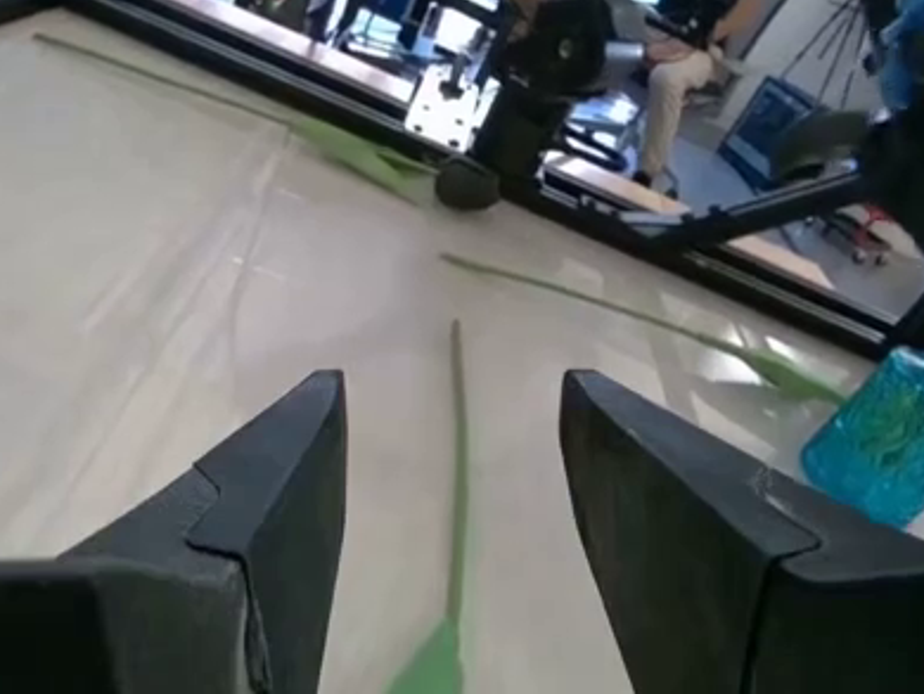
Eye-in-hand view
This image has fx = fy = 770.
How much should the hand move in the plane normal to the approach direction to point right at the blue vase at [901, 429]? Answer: Right 0.251m, then down 0.150m
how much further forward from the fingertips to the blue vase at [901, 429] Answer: 0.241m
